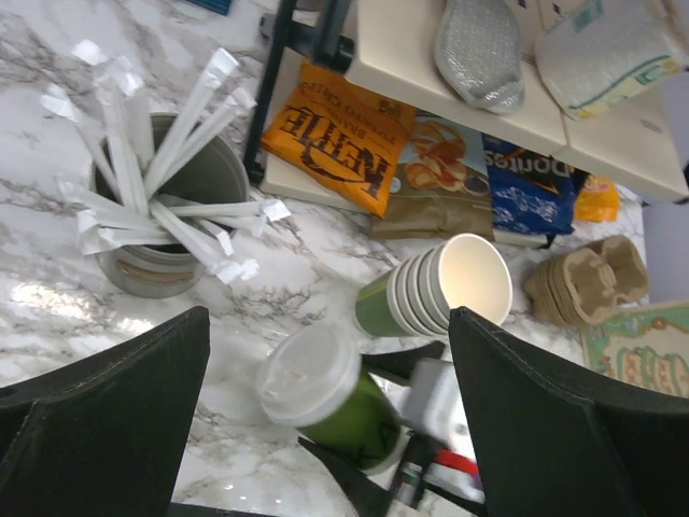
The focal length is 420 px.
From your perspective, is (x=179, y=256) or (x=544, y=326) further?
(x=544, y=326)

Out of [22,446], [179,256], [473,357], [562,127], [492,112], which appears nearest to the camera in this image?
[22,446]

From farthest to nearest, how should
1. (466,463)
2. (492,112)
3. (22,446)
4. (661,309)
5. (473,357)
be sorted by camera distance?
(661,309) > (492,112) > (466,463) > (473,357) > (22,446)

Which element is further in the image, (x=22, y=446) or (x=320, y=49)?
(x=320, y=49)

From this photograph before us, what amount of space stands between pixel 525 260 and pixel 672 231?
0.474m

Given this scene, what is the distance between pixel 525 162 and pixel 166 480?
0.647 meters

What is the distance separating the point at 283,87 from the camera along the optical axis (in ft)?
1.637

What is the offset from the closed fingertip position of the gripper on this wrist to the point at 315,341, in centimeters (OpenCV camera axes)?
(-1.9, 4.4, 18.7)

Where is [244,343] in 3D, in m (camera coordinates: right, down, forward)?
(-0.107, 0.083, 0.438)

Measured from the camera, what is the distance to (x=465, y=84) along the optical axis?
0.323m

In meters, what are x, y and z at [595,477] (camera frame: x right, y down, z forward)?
(0.038, 0.033, 0.063)

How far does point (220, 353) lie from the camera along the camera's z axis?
424 millimetres

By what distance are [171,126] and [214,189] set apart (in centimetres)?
7.0

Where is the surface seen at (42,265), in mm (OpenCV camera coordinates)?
(-270, 2, 370)

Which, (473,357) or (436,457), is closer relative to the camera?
(473,357)

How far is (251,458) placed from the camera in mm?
412

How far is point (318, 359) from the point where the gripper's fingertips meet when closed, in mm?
180

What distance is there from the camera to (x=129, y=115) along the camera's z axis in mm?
253

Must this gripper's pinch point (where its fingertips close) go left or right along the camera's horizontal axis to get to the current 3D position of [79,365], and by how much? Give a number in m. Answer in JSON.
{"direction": "left", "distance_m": 0.053}

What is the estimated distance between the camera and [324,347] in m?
0.328

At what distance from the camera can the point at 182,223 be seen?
1.038ft

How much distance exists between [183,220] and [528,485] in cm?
32.3

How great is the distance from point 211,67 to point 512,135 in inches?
10.27

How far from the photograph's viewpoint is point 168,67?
474 mm

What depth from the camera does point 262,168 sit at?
1.545 ft

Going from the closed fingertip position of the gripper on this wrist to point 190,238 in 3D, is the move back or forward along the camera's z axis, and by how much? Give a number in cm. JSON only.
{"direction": "forward", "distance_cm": 14.1}
